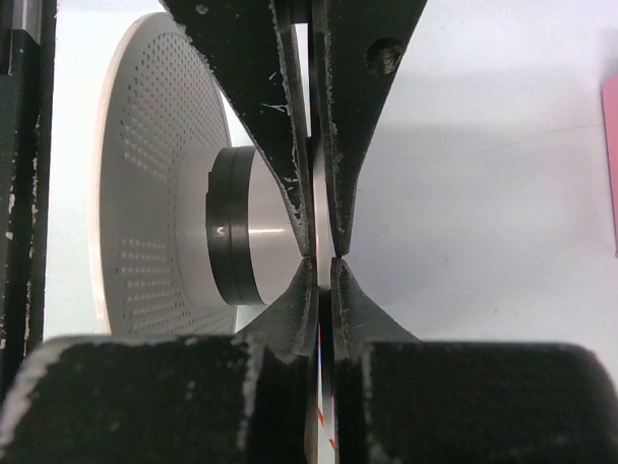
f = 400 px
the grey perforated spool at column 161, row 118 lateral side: Left.
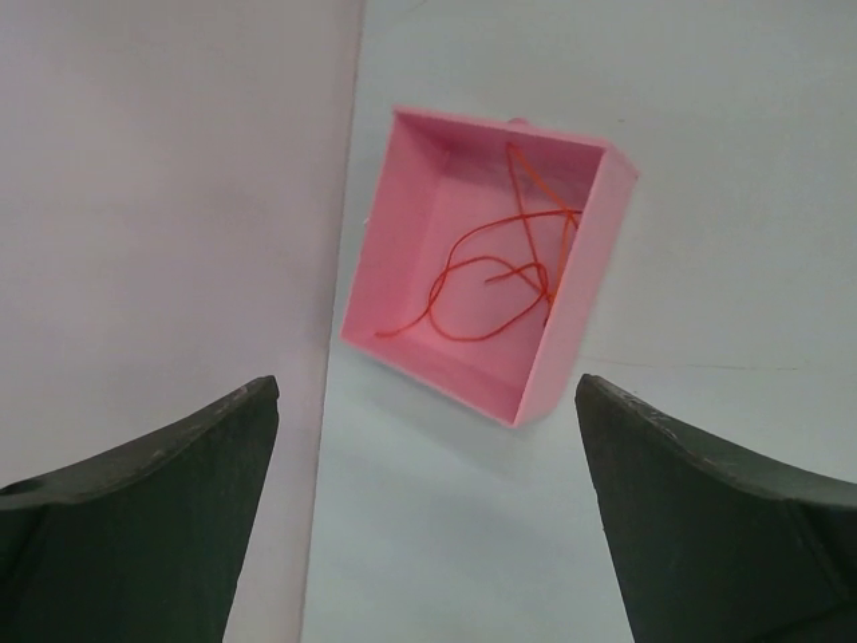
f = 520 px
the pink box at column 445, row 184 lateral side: Right.
